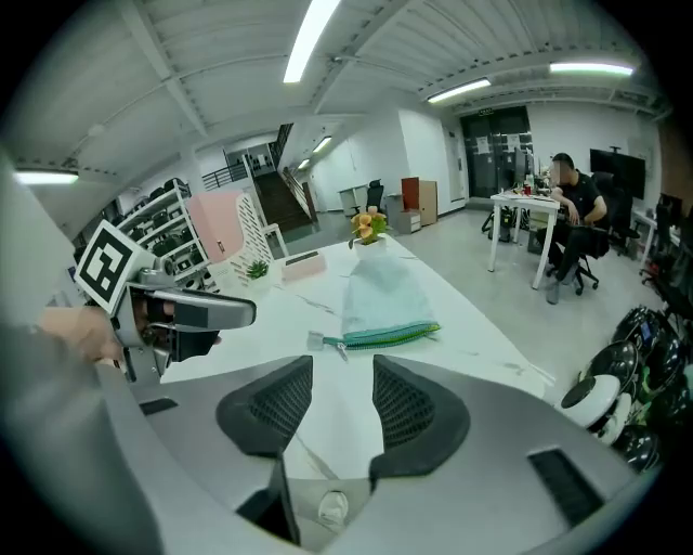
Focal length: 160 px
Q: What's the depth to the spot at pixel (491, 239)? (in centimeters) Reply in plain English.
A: The spot at pixel (491, 239) is at a depth of 195.6 cm.
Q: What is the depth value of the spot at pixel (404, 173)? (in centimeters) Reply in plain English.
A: The spot at pixel (404, 173) sits 286.2 cm from the camera.
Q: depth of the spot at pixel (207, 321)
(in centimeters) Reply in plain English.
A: The spot at pixel (207, 321) has a depth from the camera of 12.0 cm.
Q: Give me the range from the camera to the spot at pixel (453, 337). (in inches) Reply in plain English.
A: From the lens, the spot at pixel (453, 337) is about 7.6 in away.
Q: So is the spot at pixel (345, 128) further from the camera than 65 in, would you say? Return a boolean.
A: True
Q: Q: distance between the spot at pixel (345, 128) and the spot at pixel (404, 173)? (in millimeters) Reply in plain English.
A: The 3D distance between the spot at pixel (345, 128) and the spot at pixel (404, 173) comes to 2141 mm.
